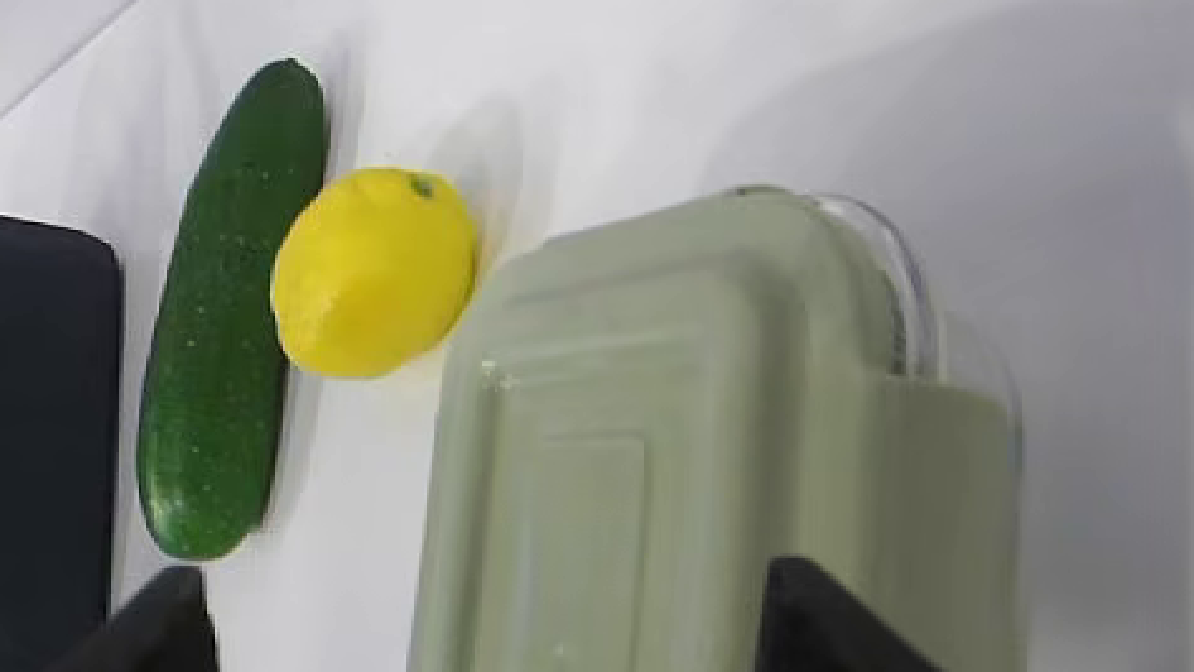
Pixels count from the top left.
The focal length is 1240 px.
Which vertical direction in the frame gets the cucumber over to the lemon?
up

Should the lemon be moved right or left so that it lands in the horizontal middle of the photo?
right

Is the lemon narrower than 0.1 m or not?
yes

